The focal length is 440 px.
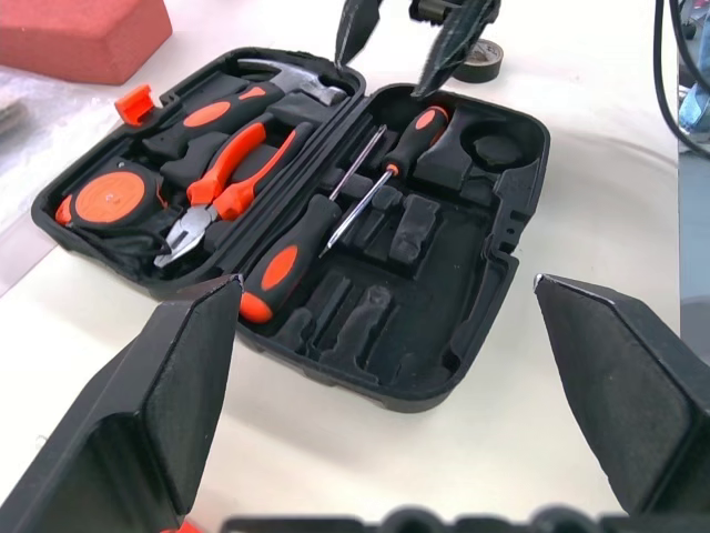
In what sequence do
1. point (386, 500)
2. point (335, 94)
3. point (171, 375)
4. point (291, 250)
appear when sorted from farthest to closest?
1. point (335, 94)
2. point (291, 250)
3. point (386, 500)
4. point (171, 375)

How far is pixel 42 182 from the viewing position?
0.328 meters

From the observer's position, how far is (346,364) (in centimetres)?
21.2

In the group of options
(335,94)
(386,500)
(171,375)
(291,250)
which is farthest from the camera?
(335,94)

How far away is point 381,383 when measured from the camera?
215 millimetres

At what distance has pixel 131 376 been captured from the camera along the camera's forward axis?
0.062m

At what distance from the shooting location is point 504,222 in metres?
0.263

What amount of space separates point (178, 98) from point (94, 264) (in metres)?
0.146

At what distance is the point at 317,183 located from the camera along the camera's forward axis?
295 millimetres

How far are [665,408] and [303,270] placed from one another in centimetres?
20.1

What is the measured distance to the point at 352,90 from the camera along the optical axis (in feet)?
1.197

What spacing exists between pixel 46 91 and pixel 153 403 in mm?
462

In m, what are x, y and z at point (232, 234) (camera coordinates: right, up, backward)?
(-0.073, 0.020, -0.261)

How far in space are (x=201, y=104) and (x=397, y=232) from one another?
199mm

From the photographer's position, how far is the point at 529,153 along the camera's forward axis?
314 mm

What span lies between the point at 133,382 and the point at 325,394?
0.175 m

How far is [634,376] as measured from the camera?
68mm

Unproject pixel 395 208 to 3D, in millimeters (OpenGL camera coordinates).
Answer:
(26, 39, -283)

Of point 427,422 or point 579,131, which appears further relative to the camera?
point 579,131

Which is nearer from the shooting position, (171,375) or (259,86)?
(171,375)

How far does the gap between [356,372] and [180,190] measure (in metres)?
0.180

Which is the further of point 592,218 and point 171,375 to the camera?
point 592,218

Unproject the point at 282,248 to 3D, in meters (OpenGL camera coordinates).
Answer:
(-0.041, 0.012, -0.251)
